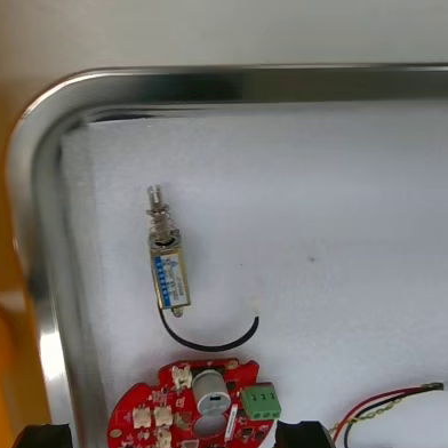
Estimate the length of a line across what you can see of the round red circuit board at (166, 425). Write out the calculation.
Real size ≈ 7.1 cm
Edges: (108, 440), (243, 407)
Size in the image = √((243 − 108)² + (440 − 407)²) = 139 px
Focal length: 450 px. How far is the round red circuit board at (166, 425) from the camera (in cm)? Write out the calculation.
Depth = focal length × real size ÷ size in the image = 450 × 7.1 ÷ 139 = 23.0 cm
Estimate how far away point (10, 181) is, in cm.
15.3
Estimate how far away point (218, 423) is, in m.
0.239
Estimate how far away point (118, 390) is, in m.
0.231
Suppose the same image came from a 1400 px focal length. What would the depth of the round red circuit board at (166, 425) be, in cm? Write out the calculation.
Depth = focal length × real size ÷ size in the image = 1400 × 7.1 ÷ 139 = 71.5 cm
